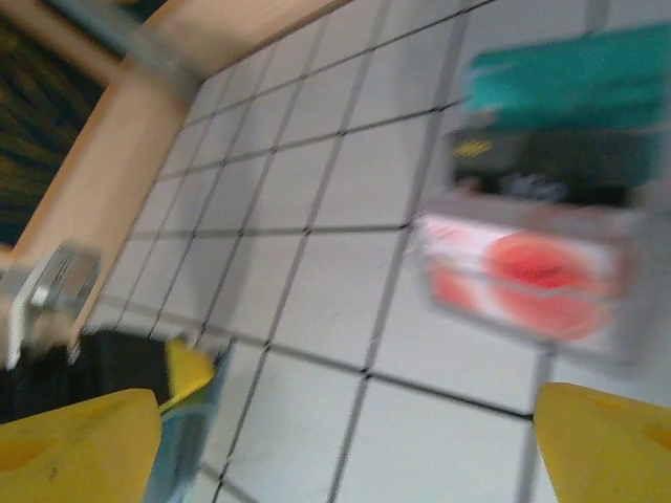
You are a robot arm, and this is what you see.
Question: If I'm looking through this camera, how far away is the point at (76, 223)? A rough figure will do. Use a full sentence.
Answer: Along the camera's viewing axis, the point at (76, 223) is 0.66 m out.

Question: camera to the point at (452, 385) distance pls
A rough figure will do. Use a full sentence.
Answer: The camera is separated from the point at (452, 385) by 0.22 m.

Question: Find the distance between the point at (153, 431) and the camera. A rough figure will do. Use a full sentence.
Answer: Along the camera's viewing axis, the point at (153, 431) is 0.09 m out.

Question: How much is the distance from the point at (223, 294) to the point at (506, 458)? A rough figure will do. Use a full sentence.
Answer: Measured point to point, the point at (223, 294) and the point at (506, 458) are 0.28 m apart.

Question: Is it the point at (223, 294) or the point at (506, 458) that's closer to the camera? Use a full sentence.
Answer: Of the point at (223, 294) and the point at (506, 458), the one in front from the camera's view is the point at (506, 458).

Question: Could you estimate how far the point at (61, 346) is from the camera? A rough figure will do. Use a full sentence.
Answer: From the lens, the point at (61, 346) is about 0.24 m away.

